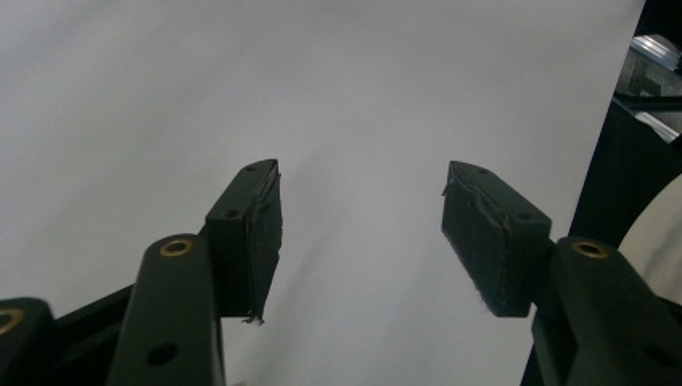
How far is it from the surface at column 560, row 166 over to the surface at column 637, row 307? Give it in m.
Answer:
Around 0.193 meters
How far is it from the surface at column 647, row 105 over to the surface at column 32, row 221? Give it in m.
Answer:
Around 1.474 meters
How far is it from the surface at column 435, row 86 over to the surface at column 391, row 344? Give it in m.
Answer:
Around 0.158 meters
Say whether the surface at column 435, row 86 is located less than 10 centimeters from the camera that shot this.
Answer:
No
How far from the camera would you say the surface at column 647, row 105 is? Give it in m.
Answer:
Around 1.091 meters
